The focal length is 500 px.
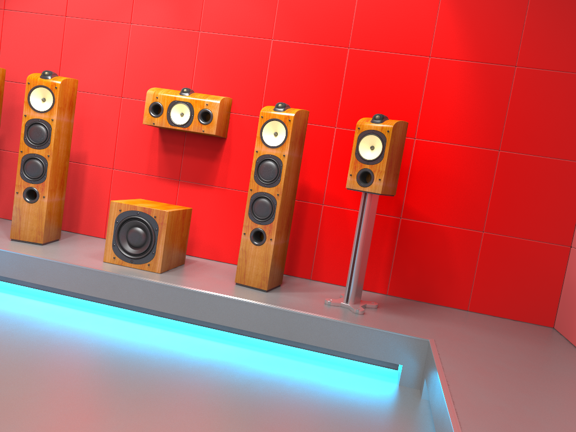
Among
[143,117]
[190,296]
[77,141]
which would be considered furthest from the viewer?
[77,141]

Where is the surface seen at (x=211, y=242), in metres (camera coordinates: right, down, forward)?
(-0.52, 0.18, 3.39)

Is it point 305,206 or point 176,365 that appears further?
point 305,206

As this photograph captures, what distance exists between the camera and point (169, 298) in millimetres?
2622

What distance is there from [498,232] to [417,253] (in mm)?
496

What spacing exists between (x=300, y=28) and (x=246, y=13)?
1.23 ft

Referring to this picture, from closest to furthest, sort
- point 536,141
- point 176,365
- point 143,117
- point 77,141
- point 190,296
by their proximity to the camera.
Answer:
point 176,365, point 190,296, point 536,141, point 143,117, point 77,141

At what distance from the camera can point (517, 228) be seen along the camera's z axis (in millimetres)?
3008

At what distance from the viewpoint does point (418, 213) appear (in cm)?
311

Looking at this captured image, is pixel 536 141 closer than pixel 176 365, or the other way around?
pixel 176 365

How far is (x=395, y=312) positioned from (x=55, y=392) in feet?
5.71

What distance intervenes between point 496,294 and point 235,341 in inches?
63.7

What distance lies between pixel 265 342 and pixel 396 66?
6.01ft

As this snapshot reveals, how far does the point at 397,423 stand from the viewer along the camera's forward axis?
2023mm

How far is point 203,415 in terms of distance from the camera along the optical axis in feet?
6.06

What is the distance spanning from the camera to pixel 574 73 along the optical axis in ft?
9.50

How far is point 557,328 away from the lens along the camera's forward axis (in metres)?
2.94

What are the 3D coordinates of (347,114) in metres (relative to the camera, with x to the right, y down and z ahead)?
(0.38, -0.64, 3.16)

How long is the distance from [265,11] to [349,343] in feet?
7.02

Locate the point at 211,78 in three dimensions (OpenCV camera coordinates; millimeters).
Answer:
(-511, -915, 3318)

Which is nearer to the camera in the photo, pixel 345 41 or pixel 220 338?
pixel 220 338

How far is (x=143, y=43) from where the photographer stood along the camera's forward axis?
339 cm

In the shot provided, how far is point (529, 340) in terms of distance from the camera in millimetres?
2654
